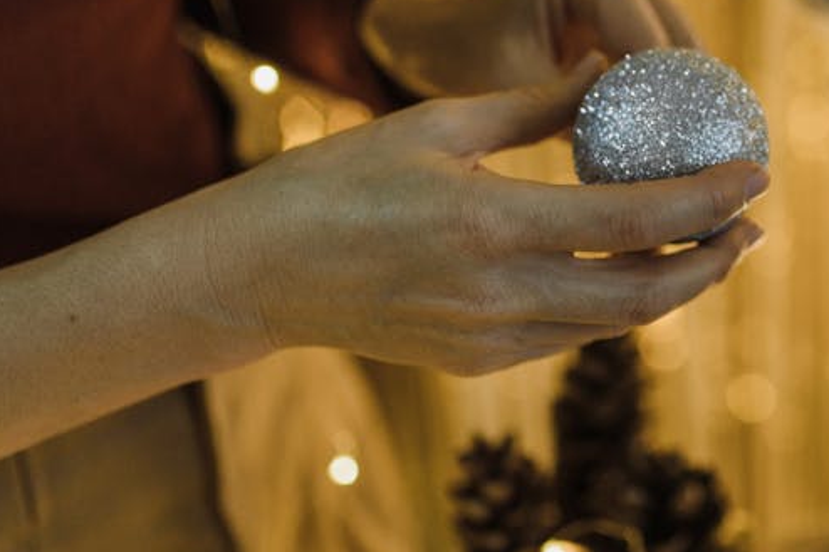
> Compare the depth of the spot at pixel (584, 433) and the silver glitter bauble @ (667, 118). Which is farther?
the spot at pixel (584, 433)
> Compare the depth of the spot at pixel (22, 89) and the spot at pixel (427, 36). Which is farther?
the spot at pixel (427, 36)
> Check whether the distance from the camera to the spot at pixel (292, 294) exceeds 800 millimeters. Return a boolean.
false
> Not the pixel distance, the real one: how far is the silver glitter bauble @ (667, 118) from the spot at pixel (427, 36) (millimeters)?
Approximately 151 millimeters.
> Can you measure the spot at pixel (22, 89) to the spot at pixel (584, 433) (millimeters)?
Somewhere around 307 millimeters.
